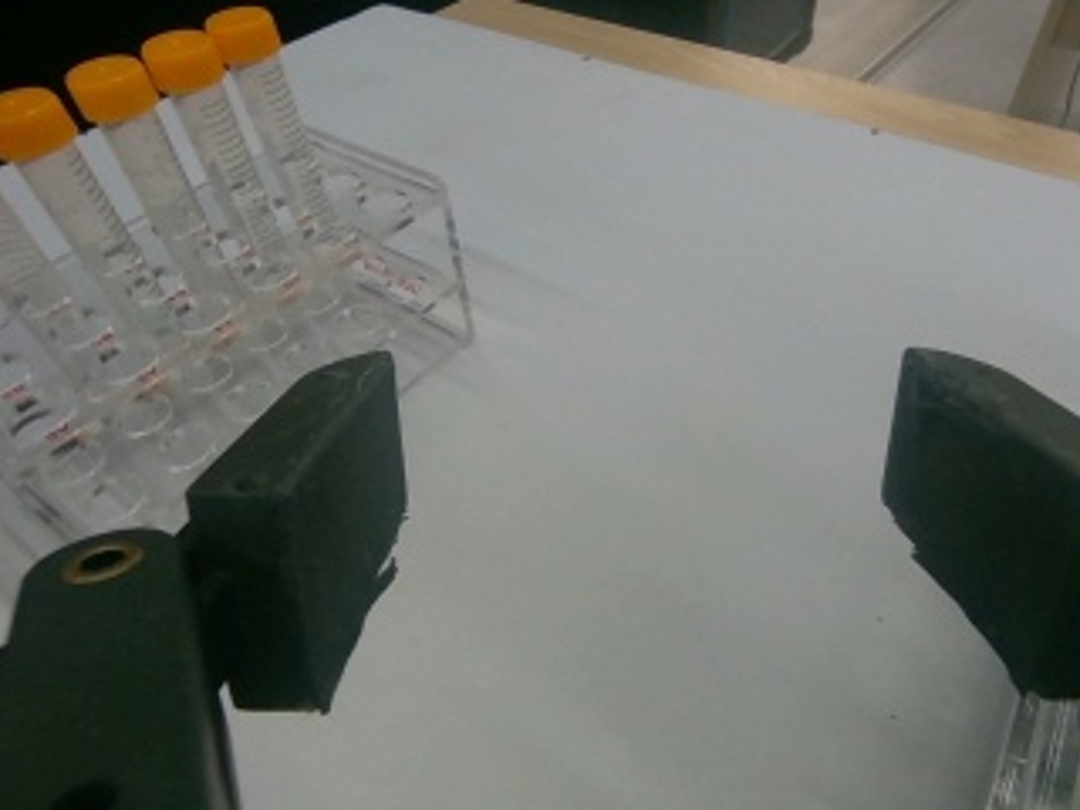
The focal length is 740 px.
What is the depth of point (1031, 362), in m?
0.284
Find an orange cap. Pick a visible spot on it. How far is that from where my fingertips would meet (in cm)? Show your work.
Where the fingertips would meet: at (651, 447), depth ≈ 11.2 cm
Orange cap: at (25, 126), depth ≈ 19.1 cm
Forward = object depth - fingertip depth = 19.1 - 11.2 = 7.9 cm
Right of the fingertips ≈ -15.8 cm
Down from the fingertips ≈ -8.0 cm
Straight-line distance = sqrt(forward^2 + right^2 + down^2) = sqrt(7.9^2 + (-15.8)^2 + (-8.0)^2) = 19.4 cm
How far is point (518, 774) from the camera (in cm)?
19.0
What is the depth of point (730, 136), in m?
0.412
